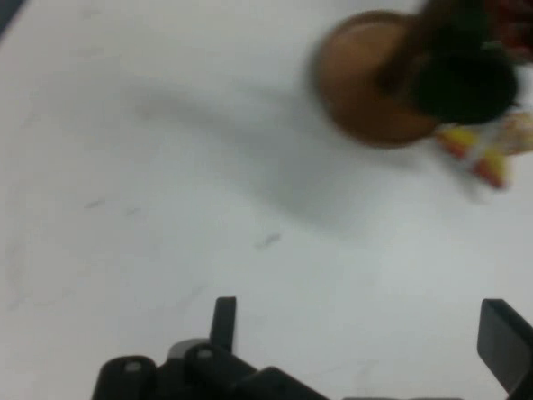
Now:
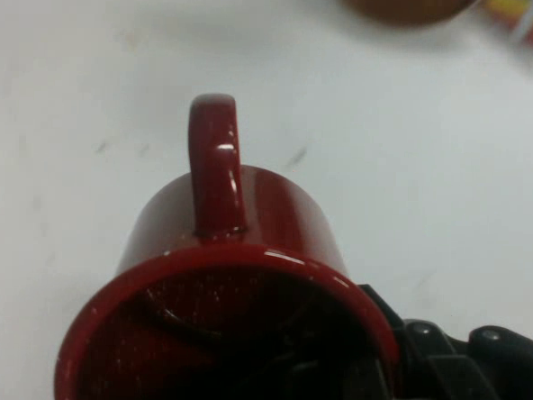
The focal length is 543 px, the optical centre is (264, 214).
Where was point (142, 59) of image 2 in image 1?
[146, 134]
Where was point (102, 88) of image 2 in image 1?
[104, 152]
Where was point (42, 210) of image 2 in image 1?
[22, 254]
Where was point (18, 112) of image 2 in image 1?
[19, 161]
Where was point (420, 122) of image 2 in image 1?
[382, 223]
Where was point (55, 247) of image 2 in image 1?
[26, 291]
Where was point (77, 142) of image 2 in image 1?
[71, 196]
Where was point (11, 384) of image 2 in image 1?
out of view
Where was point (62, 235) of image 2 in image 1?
[36, 280]
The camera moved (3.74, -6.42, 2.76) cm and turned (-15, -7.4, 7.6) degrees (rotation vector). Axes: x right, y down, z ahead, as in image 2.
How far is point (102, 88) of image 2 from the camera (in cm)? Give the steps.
Same point in image 1: (104, 152)
Lens distortion: small
Without the rotation = (104, 152) rotated by (15, 7.4, -7.6) degrees = (154, 23)
Parallax in y = 23 - 88 = -65 px
Pixels from centre = 23 - 214 = -191 px
Depth = (focal length * move down - pixels from centre * move ahead) / parallax = (543 * (-6.42) - (-191) * 2.76) / (-65) = (-3486.06 - (-527.16)) / (-65) = -2958.9 / (-65) = 45.5 cm
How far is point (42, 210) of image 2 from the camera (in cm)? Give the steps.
Same point in image 1: (22, 254)
Lens distortion: small
Without the rotation = (22, 254) rotated by (15, 7.4, -7.6) degrees = (98, 138)
Parallax in y = 138 - 210 = -72 px
Pixels from centre = 138 - 214 = -76 px
Depth = (focal length * move down - pixels from centre * move ahead) / parallax = (543 * (-6.42) - (-76) * 2.76) / (-72) = (-3486.06 - (-209.76)) / (-72) = -3276.3 / (-72) = 45.5 cm
